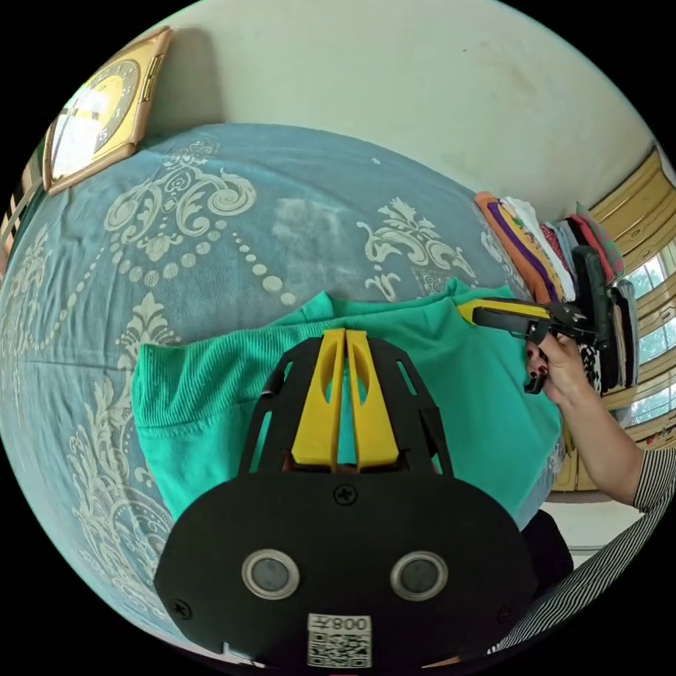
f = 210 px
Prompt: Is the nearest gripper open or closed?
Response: The nearest gripper is closed, with its yellow fingers together.

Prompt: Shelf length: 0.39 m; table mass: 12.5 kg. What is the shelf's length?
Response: 0.39 m

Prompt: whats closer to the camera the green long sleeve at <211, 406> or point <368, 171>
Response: green long sleeve at <211, 406>

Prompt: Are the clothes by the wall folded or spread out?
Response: The clothes by the wall are folded and lined up in a row.

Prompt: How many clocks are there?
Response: There is one clock.

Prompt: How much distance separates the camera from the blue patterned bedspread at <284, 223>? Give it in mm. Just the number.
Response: 278

